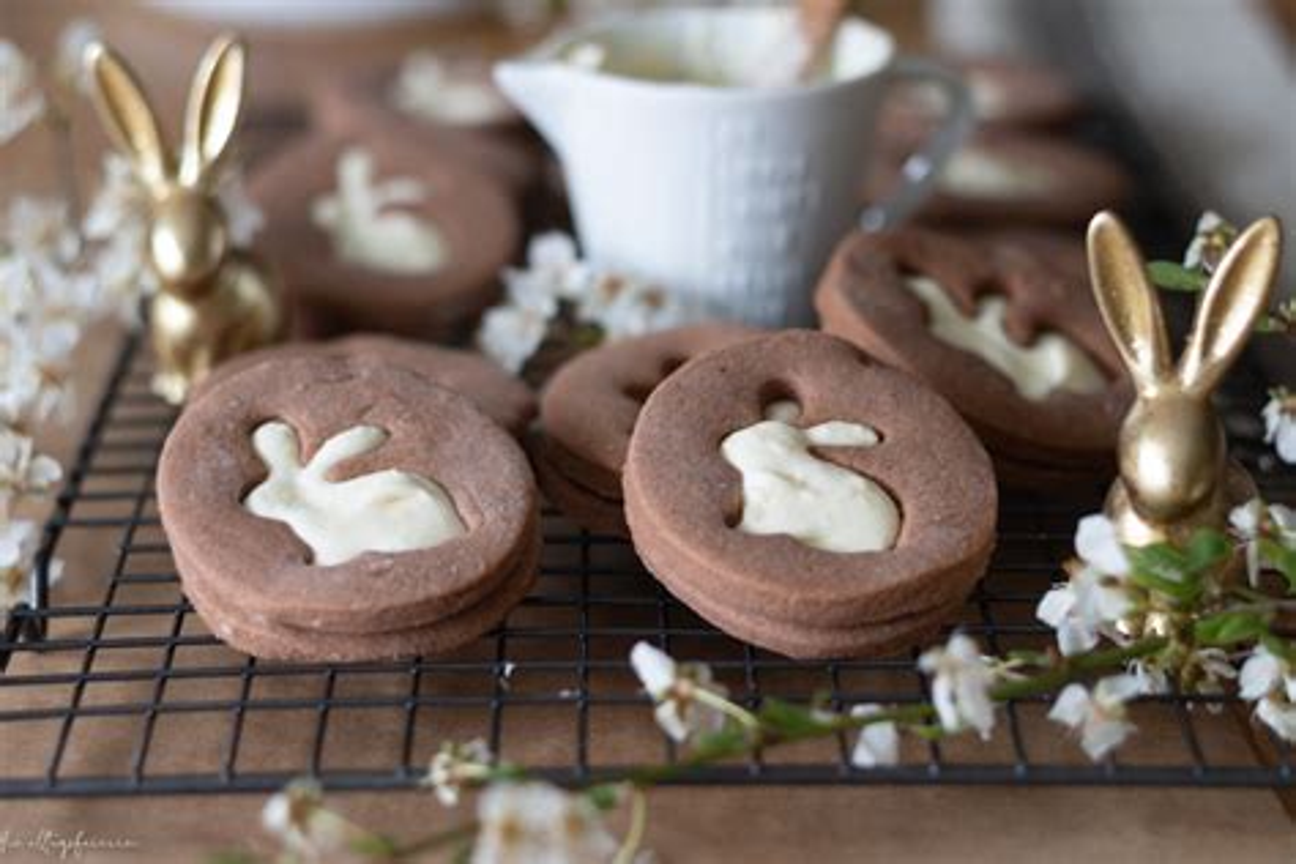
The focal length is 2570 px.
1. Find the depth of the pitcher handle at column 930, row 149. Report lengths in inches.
~22.2 inches
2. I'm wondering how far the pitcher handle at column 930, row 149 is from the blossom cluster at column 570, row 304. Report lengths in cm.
~8.6 centimetres
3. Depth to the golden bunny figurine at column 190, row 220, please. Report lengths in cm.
~50.1 centimetres
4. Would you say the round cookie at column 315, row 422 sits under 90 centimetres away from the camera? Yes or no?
Yes
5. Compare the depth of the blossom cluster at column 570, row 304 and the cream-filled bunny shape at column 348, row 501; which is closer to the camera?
The cream-filled bunny shape
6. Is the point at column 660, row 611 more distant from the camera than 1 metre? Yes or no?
No
